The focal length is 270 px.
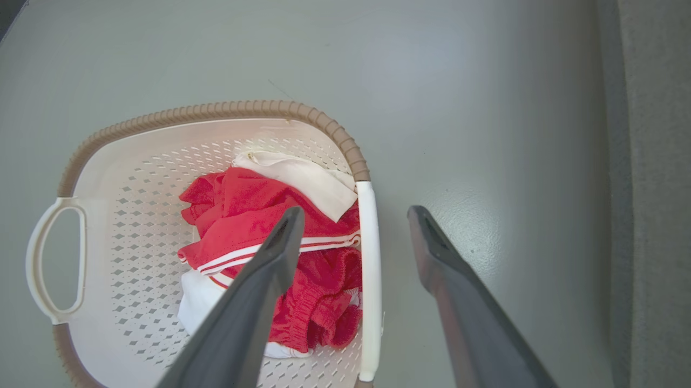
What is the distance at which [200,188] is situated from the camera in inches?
9.97
